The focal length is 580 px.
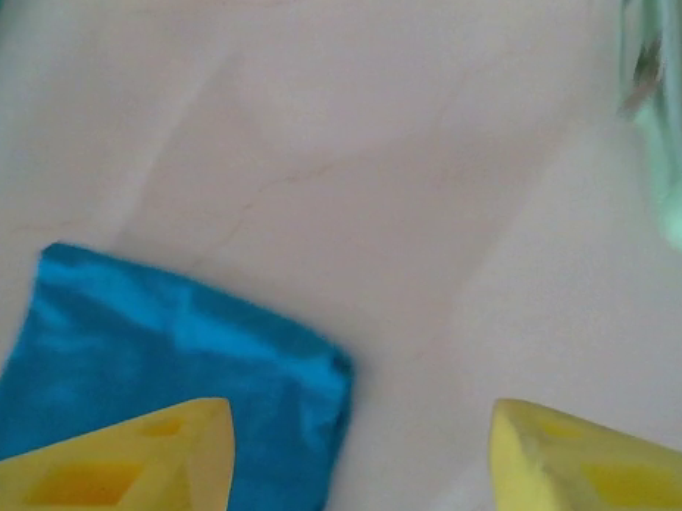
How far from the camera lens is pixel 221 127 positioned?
0.470 m

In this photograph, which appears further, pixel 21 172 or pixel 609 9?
pixel 21 172

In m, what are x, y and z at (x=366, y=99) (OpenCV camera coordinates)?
(0.020, -0.120, 0.437)

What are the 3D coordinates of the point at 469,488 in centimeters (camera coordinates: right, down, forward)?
(7.5, 13.6, 34.3)

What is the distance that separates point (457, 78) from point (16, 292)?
396 mm

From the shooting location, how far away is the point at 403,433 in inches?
14.28

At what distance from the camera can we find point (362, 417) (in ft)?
1.223

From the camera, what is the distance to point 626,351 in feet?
1.104

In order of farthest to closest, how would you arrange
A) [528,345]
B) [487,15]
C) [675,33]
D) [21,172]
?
[21,172] > [487,15] > [528,345] > [675,33]

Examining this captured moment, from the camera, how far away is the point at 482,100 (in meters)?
0.407

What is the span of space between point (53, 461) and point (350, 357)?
1.044ft

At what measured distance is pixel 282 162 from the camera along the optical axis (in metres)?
0.443

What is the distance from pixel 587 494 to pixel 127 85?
0.532 m

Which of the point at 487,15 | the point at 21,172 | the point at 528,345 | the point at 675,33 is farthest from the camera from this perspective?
the point at 21,172

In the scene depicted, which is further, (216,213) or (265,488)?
(216,213)

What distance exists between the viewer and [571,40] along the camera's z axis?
1.311 ft

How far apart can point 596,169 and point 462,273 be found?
0.111 metres

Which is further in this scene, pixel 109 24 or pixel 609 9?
pixel 109 24

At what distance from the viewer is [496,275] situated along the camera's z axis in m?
0.371

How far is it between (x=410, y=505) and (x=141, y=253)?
271 mm

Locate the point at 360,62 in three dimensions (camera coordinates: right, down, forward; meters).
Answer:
(0.016, -0.153, 0.447)

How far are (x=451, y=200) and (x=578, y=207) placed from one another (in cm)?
8.2

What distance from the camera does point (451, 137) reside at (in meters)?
0.406
